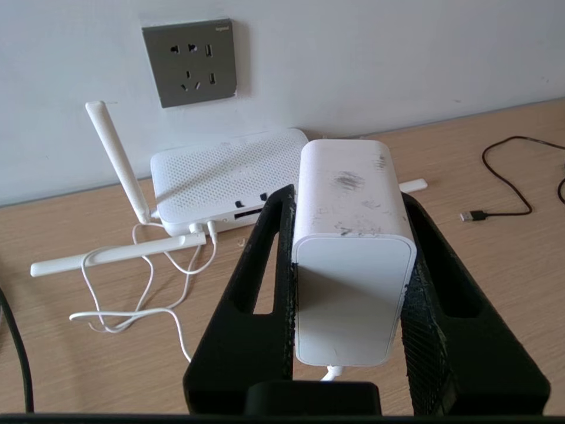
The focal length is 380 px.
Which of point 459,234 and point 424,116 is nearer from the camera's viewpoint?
point 459,234

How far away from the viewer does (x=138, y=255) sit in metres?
0.398

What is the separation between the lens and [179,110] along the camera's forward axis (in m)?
0.441

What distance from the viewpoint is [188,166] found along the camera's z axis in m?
0.465

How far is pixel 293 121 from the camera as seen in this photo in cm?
49.9

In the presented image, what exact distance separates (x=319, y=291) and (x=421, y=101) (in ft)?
1.719

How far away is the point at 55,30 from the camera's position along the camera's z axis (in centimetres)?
34.4

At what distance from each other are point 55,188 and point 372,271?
0.488m

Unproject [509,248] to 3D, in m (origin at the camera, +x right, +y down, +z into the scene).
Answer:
(0.262, 0.042, 0.418)

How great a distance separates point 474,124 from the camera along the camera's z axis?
567mm

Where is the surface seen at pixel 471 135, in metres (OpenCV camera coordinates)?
(0.282, -0.114, 0.550)

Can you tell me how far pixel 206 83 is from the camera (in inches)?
16.61

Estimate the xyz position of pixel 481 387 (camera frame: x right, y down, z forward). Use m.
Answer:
(0.034, 0.030, 0.062)

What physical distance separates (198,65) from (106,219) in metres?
0.207

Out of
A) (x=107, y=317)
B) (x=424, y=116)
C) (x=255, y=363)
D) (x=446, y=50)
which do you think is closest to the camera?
(x=255, y=363)

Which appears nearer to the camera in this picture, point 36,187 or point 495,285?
point 495,285

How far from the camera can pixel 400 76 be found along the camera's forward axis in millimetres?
500

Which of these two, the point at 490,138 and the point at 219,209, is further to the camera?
the point at 490,138

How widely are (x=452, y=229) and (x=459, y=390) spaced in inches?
16.26

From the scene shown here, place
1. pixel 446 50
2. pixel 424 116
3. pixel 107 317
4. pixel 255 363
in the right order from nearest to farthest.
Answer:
pixel 255 363 < pixel 107 317 < pixel 446 50 < pixel 424 116

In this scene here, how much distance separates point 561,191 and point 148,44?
0.524m

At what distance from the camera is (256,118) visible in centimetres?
47.8

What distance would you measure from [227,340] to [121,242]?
0.403 metres
